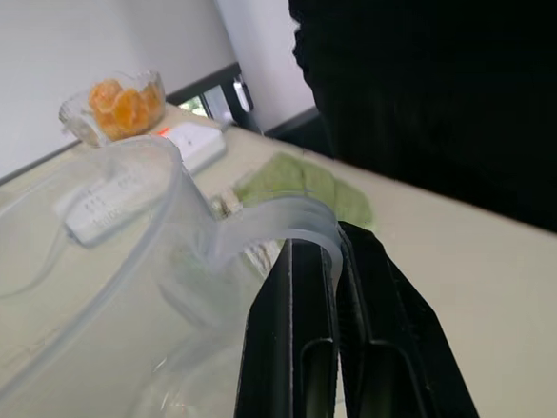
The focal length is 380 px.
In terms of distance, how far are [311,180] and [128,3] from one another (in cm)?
67.3

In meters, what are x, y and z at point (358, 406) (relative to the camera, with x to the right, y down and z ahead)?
(0.014, 0.034, 0.065)

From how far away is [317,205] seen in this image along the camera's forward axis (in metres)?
0.087

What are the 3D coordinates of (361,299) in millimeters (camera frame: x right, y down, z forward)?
(15, 16, 66)

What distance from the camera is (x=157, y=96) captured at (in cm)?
59.2

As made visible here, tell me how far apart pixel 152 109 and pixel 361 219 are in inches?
16.68

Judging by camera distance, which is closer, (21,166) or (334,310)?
(334,310)

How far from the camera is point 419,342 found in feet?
0.200

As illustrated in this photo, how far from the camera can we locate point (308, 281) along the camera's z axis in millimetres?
68

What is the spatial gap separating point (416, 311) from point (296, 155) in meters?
0.308

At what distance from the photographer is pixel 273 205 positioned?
0.293 feet

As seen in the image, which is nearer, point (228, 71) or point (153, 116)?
point (153, 116)

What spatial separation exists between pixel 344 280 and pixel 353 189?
0.779 ft

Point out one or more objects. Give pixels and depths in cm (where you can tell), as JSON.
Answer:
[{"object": "green cloth", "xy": [302, 184], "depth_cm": 31.1}, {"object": "pale translucent jug", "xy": [82, 266]}]

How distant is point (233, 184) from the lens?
0.343 m

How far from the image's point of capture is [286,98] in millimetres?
844

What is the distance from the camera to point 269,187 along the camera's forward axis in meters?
0.315

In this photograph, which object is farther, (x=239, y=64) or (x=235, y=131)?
(x=239, y=64)
